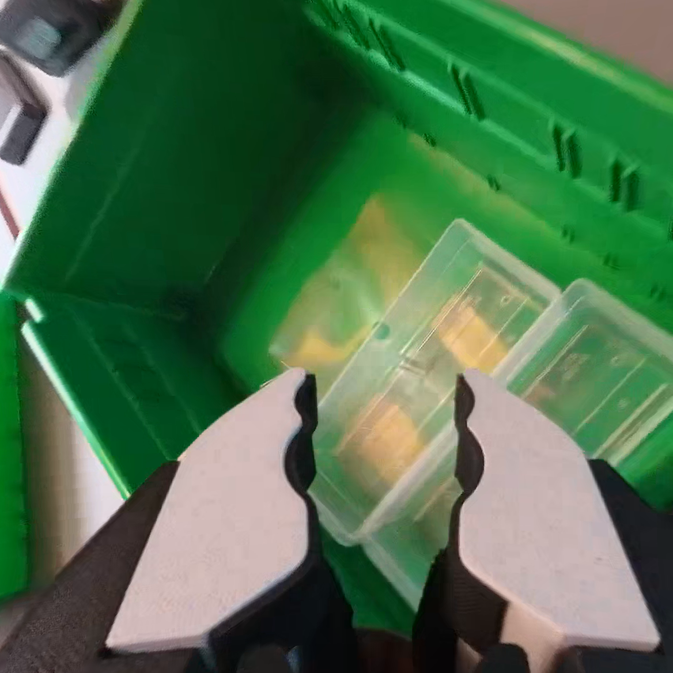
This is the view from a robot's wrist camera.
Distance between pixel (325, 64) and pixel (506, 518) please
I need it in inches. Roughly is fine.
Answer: 11 in
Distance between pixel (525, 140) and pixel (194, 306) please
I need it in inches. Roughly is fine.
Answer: 9 in
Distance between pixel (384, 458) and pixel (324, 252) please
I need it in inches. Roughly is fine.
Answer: 5 in
